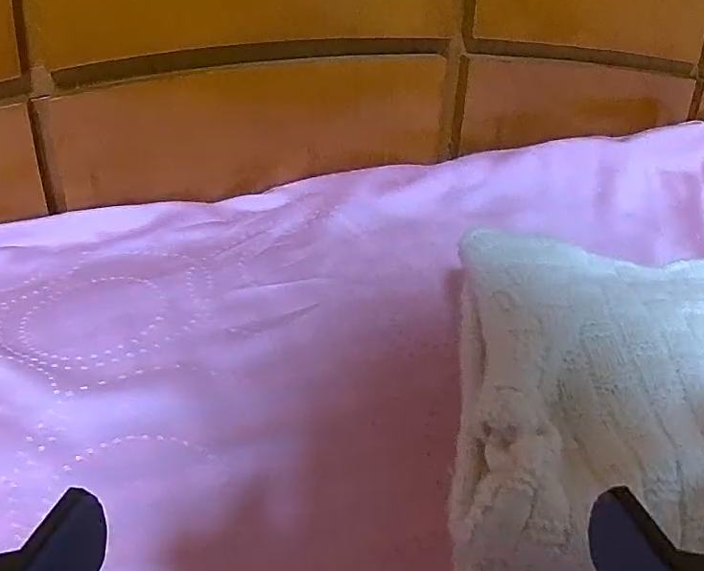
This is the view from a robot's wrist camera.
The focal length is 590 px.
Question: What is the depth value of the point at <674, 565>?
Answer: 0.074 meters

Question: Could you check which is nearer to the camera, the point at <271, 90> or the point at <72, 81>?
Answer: the point at <72, 81>

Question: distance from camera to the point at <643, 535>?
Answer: 0.084 meters

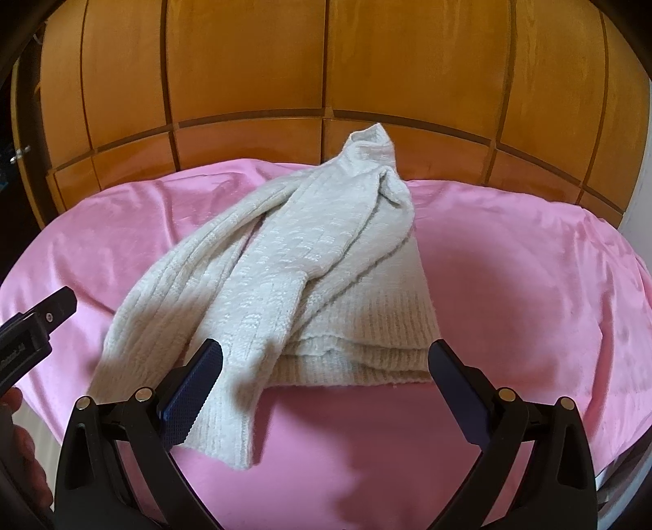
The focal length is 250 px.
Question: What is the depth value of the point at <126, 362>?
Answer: 0.161 meters

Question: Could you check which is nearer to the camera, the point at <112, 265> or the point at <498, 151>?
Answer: the point at <112, 265>

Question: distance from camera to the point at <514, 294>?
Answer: 0.260 meters

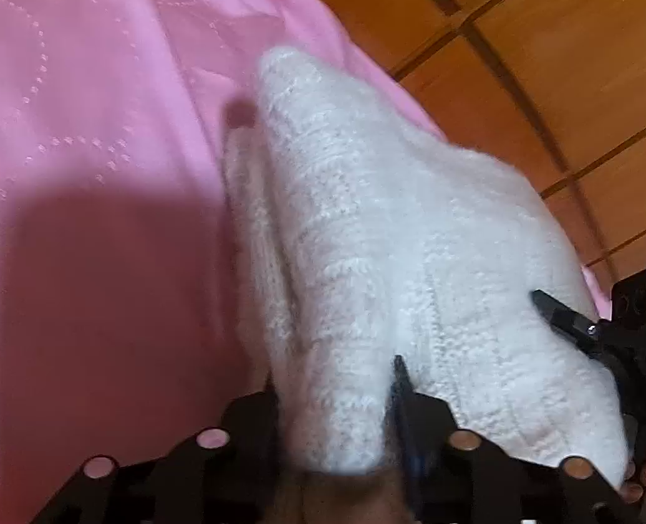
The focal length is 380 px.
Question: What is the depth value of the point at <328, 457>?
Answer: 0.088 meters

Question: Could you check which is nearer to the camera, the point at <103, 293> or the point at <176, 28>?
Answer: the point at <103, 293>

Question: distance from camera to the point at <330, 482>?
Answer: 0.091 meters

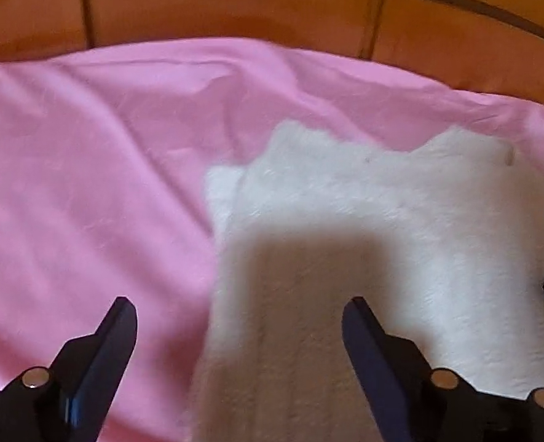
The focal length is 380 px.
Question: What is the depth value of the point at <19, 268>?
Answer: 0.213 meters

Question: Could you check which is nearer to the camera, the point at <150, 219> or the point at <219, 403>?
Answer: the point at <219, 403>

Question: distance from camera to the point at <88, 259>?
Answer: 0.227 meters

